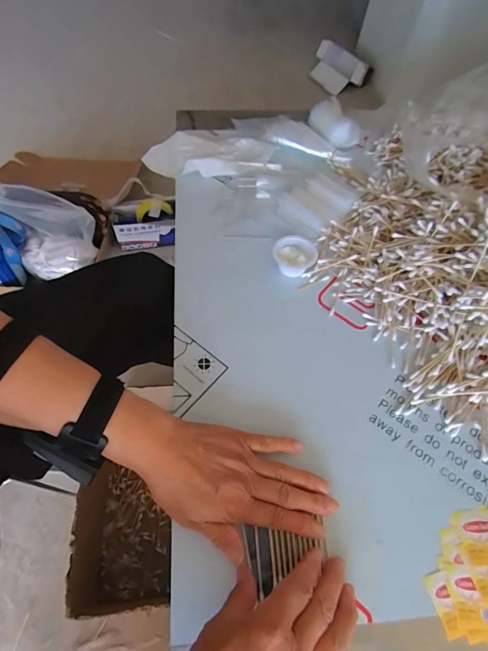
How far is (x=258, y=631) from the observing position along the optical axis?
0.778 ft

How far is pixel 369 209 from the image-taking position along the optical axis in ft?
1.661

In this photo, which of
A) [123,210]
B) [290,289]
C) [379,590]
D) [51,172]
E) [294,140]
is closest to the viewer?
[379,590]

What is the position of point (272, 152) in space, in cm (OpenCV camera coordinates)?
(4.6, -28.0, 59.3)

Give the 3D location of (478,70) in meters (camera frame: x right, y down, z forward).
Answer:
(0.373, -0.405, 0.583)

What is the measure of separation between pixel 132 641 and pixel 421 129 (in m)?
0.944

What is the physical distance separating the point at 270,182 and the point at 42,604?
2.631ft

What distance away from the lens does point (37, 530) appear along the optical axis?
69.9 centimetres

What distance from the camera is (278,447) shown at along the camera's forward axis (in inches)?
13.66

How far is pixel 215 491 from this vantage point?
12.08 inches

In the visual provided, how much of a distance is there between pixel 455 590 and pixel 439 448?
4.62 inches

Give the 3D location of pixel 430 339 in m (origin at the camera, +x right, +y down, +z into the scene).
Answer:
(0.217, 0.016, 0.425)

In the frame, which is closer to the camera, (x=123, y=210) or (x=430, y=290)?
(x=430, y=290)

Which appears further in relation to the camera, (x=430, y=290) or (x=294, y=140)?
(x=294, y=140)

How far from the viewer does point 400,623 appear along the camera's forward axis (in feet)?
0.972

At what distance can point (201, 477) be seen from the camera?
307mm

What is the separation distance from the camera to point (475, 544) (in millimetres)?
323

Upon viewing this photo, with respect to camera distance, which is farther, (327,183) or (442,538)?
(327,183)

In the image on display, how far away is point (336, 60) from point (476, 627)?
176.9 cm

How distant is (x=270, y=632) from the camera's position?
0.775ft

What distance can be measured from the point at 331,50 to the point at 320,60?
0.057 metres

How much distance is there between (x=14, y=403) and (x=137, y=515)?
54.3 cm

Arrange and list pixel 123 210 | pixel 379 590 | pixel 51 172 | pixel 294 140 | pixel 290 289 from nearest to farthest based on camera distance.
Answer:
pixel 379 590
pixel 290 289
pixel 294 140
pixel 123 210
pixel 51 172
